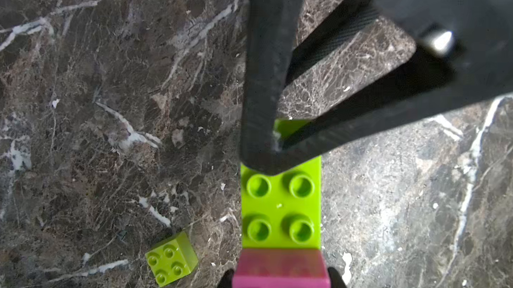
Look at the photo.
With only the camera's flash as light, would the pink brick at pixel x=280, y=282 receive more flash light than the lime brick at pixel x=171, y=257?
yes
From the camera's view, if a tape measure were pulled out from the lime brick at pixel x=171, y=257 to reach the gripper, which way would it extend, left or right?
right
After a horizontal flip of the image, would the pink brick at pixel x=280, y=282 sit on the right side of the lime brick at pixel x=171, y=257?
no
